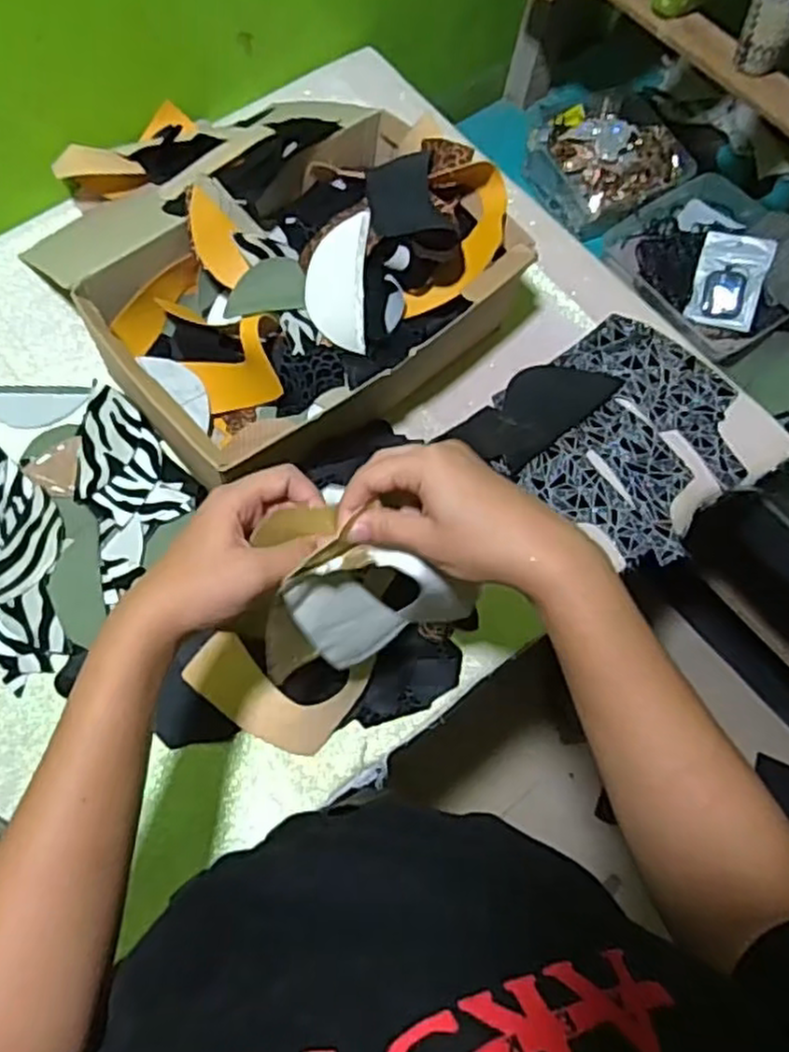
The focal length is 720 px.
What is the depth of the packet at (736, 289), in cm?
78.6
